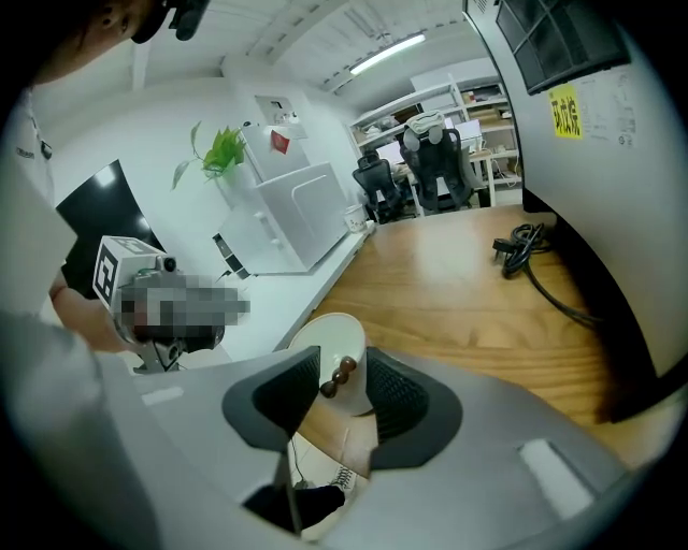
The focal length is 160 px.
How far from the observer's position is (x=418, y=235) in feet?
1.347

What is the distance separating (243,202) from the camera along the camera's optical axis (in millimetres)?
359

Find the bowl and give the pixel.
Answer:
(324, 343)

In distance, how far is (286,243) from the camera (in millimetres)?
381

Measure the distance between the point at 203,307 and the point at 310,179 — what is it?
42.5 cm

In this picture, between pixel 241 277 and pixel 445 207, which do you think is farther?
pixel 445 207

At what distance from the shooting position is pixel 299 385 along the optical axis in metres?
0.073

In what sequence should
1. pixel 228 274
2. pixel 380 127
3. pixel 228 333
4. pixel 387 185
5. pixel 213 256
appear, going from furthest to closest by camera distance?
pixel 380 127, pixel 387 185, pixel 213 256, pixel 228 274, pixel 228 333

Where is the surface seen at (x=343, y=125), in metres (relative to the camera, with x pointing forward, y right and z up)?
(2.286, -0.013, 2.559)

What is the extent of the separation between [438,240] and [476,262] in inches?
4.87

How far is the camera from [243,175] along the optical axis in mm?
338

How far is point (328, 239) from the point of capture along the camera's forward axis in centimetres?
47.9

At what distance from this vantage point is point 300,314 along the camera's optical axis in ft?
1.034

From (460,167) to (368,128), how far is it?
7.664ft

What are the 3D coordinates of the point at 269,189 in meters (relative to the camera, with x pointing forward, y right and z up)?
(0.331, -0.171, 0.186)

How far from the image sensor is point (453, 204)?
1200 millimetres

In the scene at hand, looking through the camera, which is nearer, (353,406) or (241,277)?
(353,406)

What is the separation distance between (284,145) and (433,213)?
1.386m
